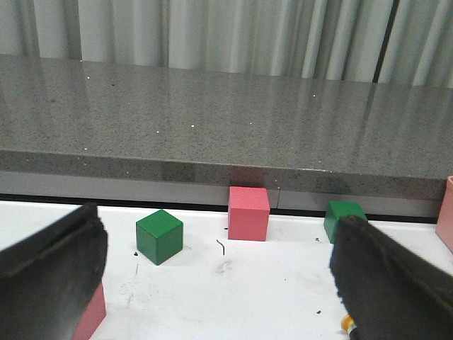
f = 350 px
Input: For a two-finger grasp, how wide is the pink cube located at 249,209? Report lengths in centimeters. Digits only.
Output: 5.9
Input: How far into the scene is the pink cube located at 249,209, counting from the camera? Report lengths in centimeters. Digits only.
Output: 51.3
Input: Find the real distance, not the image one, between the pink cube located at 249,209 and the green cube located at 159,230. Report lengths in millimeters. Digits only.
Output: 133
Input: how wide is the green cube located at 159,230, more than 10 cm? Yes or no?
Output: no
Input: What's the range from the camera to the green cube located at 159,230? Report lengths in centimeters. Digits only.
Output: 47.4
